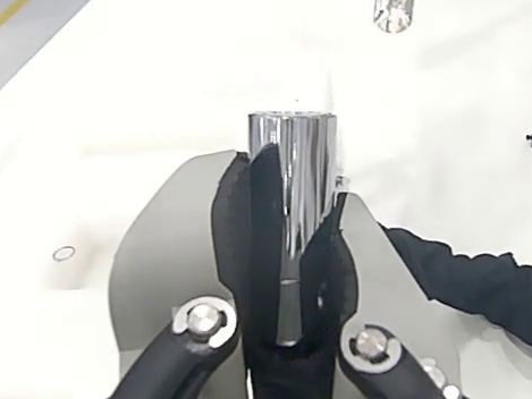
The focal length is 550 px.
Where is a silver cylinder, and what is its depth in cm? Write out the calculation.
Position in the image: (303, 138)
Endpoints: (291, 112), (301, 338)
Apparent span = sqrt((301 - 291)^2 + (338 - 112)^2) = 226 px
True span ≈ 4.5 cm
Depth = focal length * true span / apparent span = 550 * 4.5 / 226 = 11.0 cm
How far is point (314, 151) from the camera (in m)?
0.104
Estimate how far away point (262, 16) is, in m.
0.486
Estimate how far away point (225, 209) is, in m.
0.096
